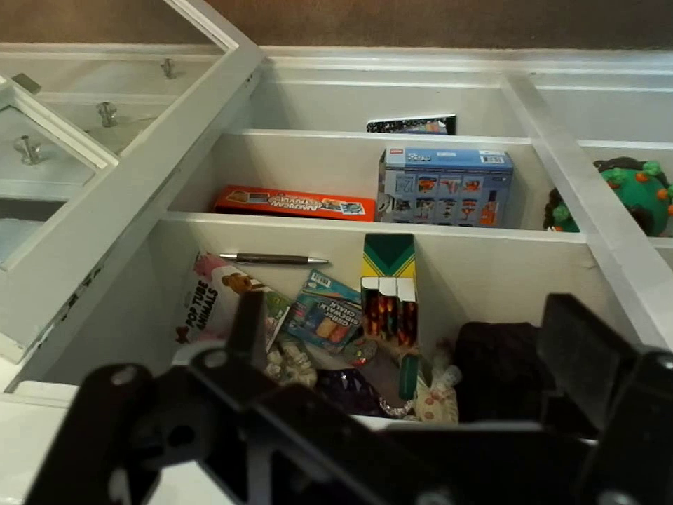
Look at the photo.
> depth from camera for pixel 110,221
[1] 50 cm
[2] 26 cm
1
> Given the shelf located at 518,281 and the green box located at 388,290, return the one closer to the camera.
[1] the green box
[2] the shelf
1
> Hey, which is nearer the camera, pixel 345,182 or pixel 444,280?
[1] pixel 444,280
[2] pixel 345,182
1
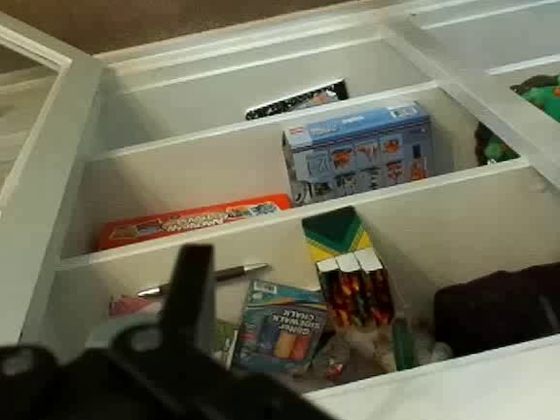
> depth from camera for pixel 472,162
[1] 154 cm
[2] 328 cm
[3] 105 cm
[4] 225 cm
3
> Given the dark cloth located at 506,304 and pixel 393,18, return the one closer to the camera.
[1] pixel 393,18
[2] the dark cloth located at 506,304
2
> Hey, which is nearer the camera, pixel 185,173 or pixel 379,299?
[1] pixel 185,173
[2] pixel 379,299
2
